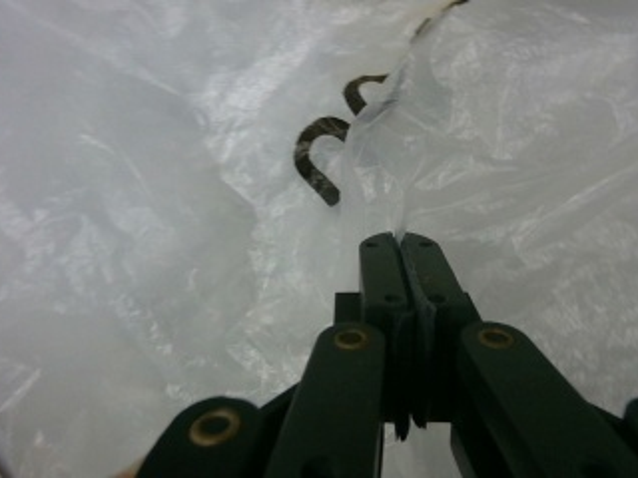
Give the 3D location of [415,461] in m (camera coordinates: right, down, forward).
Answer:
(0.023, 0.053, 0.100)

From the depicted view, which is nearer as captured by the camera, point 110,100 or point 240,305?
point 240,305

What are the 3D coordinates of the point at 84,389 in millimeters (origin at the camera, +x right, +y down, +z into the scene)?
(-84, 55, 165)

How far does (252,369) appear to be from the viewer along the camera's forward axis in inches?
5.12

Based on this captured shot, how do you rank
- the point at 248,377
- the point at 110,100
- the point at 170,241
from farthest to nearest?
the point at 110,100
the point at 170,241
the point at 248,377

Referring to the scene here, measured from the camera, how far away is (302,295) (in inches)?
5.24

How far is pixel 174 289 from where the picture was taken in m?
0.16

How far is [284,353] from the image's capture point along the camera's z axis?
125 millimetres

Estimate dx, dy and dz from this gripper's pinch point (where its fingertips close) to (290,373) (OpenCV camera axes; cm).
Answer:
(-2.8, 3.0, 1.0)

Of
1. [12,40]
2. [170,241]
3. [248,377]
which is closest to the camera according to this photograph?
[248,377]

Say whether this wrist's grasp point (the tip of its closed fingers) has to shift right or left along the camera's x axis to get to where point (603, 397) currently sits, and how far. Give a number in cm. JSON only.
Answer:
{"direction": "right", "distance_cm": 4.1}

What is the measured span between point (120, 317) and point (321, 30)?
0.13 metres

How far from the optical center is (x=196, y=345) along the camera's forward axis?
6.00 inches

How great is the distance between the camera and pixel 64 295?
178mm

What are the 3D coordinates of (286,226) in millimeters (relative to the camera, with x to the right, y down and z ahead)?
(-11, -4, 148)

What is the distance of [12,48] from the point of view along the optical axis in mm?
230

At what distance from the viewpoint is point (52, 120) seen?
207mm

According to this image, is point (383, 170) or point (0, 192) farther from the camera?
point (0, 192)

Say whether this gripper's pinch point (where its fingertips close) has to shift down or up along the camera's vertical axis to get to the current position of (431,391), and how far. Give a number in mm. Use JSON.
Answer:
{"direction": "down", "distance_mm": 20}

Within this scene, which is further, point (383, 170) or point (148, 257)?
point (148, 257)

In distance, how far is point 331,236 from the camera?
0.450 ft

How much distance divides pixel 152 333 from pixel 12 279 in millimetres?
75

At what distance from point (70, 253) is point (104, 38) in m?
0.10

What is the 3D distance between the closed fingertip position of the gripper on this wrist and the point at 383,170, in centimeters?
3.6

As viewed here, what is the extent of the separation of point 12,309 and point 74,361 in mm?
41

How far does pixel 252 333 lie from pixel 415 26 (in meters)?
0.12

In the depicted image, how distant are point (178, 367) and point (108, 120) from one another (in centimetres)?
11.2
